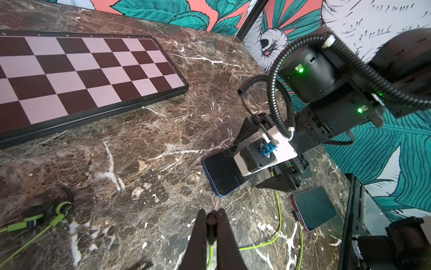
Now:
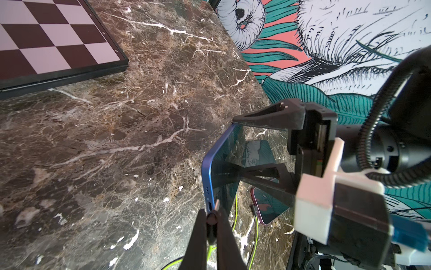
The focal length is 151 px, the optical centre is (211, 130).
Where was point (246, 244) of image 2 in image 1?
[292, 247]
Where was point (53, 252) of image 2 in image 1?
[153, 221]
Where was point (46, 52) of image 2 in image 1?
[144, 82]
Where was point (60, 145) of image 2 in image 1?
[151, 146]
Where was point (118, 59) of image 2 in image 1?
[184, 84]
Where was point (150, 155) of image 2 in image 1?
[207, 158]
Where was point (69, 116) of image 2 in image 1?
[154, 126]
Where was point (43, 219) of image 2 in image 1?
[145, 196]
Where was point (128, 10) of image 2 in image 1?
[183, 49]
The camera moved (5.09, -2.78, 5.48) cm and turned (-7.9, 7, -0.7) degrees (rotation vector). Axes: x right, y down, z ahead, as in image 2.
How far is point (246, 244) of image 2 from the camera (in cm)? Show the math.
Same point in image 1: (292, 247)
Lens distortion: small, but non-square pixels can throw off triangulation
Depth by eye: about 27.4 cm
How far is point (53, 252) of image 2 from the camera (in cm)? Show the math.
Same point in image 1: (153, 221)
Lens distortion: small, but non-square pixels can throw off triangulation
Depth by eye: about 14.6 cm
